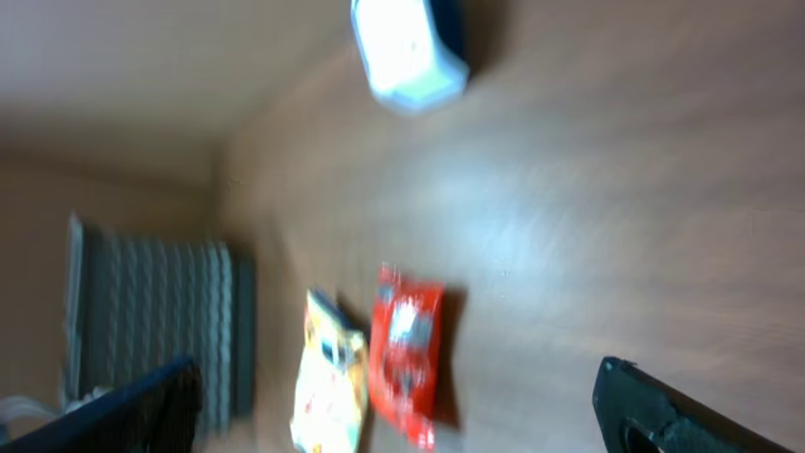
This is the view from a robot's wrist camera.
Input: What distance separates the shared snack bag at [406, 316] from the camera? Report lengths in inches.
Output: 15.4in
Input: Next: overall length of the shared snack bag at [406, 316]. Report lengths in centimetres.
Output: 15.5cm
